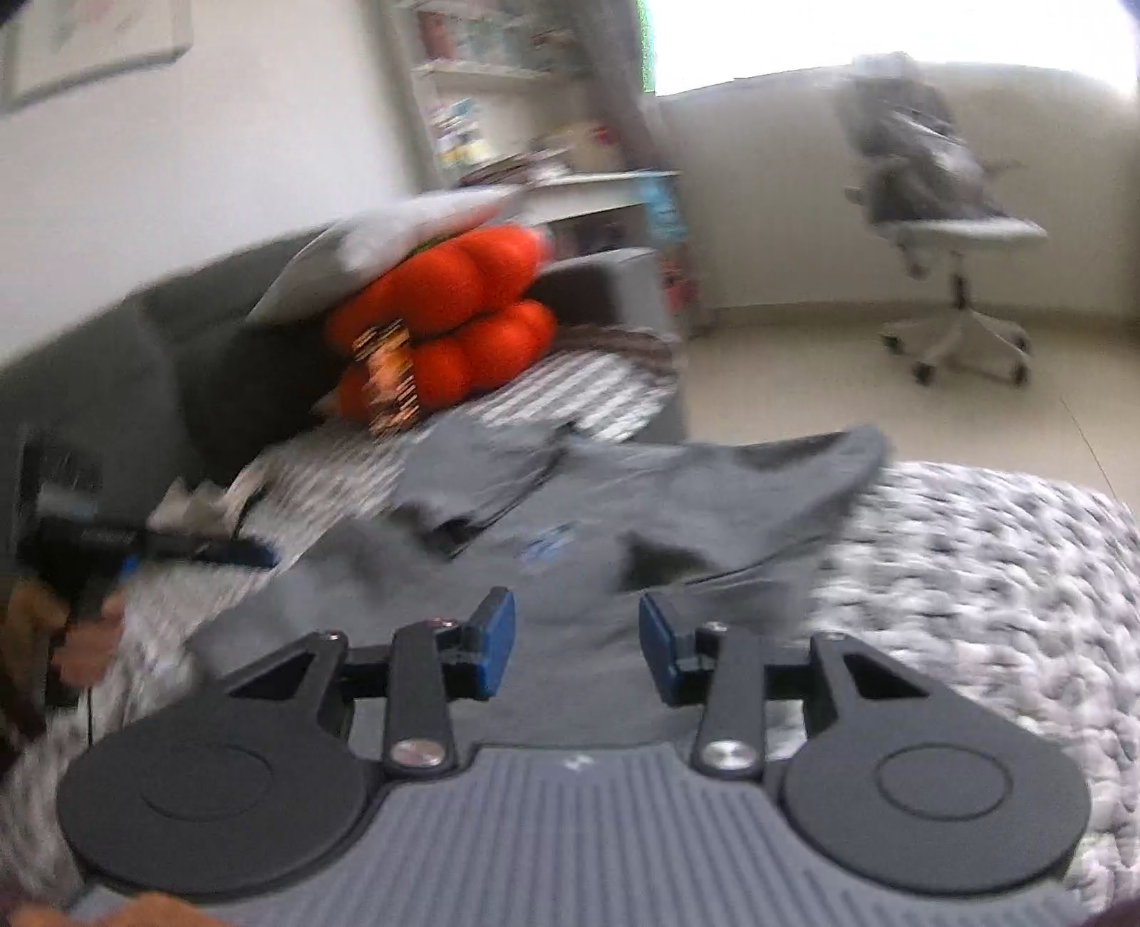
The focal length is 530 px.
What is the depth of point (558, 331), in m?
0.899
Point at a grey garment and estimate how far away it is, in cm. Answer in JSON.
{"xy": [563, 519], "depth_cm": 36.9}
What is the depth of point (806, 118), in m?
1.674
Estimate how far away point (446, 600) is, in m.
0.320
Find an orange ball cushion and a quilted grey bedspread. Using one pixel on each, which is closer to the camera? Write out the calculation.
Orange ball cushion: pixel (441, 371), depth ≈ 71.0 cm
Quilted grey bedspread: pixel (999, 584), depth ≈ 20.1 cm
Comparison: 20.1 < 71.0
Closer: quilted grey bedspread
